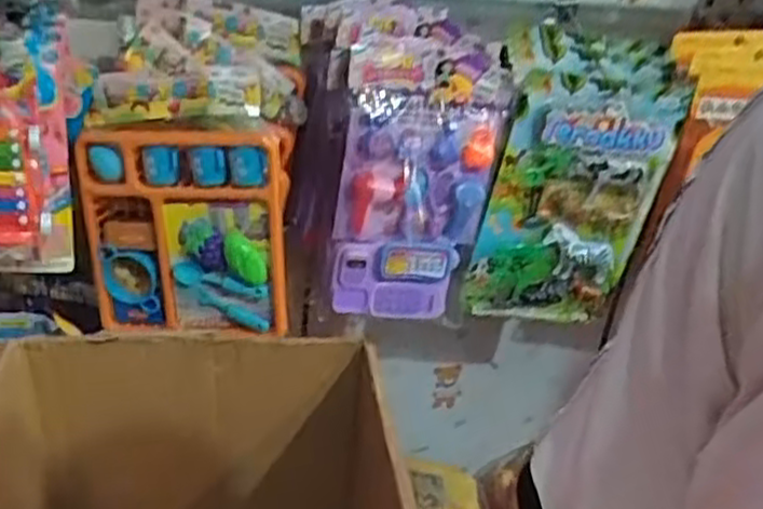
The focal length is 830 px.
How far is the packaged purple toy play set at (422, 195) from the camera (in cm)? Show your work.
Edge pixels: (436, 40), (408, 320)
Actual span ≈ 36.9 cm
Span in pixels = √((436 − 408)² + (320 − 40)²) = 281 px
Distance from the camera = focal length × actual span / span in pixels = 830 × 36.9 / 281 = 109.0 cm
